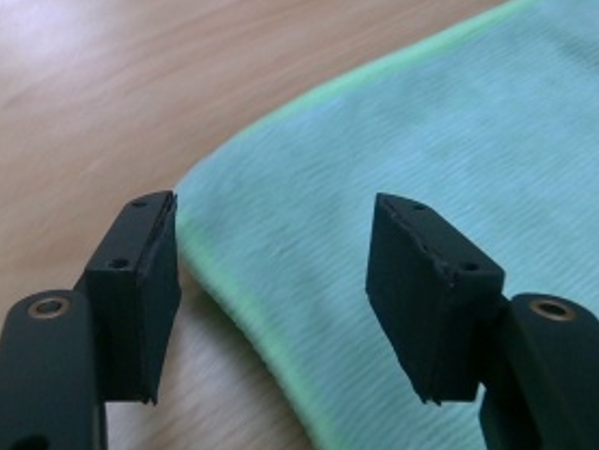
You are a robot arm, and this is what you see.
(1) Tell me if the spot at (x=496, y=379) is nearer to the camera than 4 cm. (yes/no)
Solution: No.
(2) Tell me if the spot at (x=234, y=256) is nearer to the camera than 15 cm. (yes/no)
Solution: Yes.
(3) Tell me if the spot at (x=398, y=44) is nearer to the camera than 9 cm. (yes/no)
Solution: No.
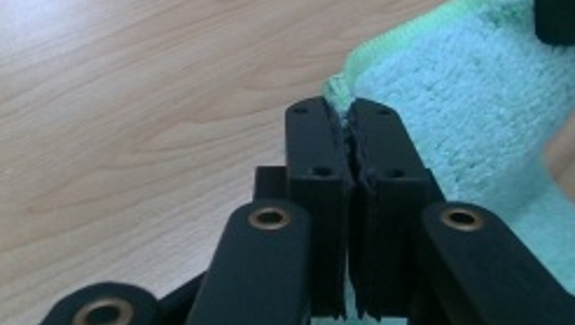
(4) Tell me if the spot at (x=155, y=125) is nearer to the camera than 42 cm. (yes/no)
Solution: Yes.
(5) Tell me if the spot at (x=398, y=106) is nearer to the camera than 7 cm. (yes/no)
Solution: No.
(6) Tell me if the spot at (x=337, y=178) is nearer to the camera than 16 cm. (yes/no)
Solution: Yes.
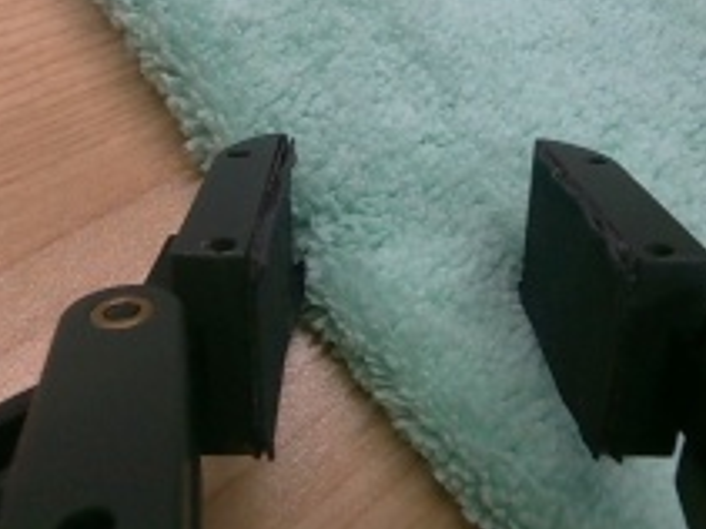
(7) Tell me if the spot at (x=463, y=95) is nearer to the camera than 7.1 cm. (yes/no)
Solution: No.
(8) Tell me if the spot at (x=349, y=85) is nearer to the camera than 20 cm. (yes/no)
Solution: Yes.
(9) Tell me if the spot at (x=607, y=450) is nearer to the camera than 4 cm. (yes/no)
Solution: No.
